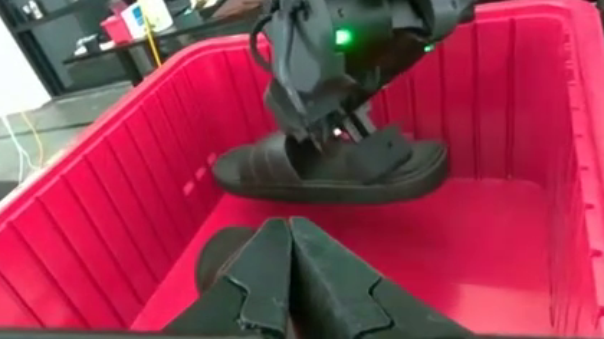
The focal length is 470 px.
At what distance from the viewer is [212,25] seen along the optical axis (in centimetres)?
201.4

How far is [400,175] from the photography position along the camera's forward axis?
17.52 inches

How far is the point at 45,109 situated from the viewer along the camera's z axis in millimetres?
4287

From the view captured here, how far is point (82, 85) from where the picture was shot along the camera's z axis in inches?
171.42

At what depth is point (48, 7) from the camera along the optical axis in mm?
4067

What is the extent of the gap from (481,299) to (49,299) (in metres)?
0.395

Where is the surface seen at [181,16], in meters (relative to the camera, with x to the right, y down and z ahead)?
(-0.607, -0.773, 2.271)

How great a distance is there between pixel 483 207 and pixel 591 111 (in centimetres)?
24.9

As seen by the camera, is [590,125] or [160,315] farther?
[160,315]

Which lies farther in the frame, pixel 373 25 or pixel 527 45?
pixel 527 45

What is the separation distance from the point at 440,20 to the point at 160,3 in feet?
6.924

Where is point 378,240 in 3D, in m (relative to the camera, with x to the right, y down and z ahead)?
(0.084, 0.079, 0.537)

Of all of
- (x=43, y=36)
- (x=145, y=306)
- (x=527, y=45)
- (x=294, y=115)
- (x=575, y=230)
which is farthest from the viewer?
(x=43, y=36)

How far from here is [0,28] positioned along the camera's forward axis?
416.8 cm

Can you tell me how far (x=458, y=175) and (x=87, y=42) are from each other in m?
2.386

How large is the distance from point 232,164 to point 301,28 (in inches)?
10.63

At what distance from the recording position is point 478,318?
1.424 feet

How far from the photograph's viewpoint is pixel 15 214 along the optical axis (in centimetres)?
37.3

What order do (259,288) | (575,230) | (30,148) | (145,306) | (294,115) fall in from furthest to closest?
(30,148) → (145,306) → (294,115) → (575,230) → (259,288)

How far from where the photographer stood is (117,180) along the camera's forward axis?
1.557 feet

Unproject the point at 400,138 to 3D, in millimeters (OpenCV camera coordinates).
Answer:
(88, -28, 437)

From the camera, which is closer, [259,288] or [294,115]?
[259,288]

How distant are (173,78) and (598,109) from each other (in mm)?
426
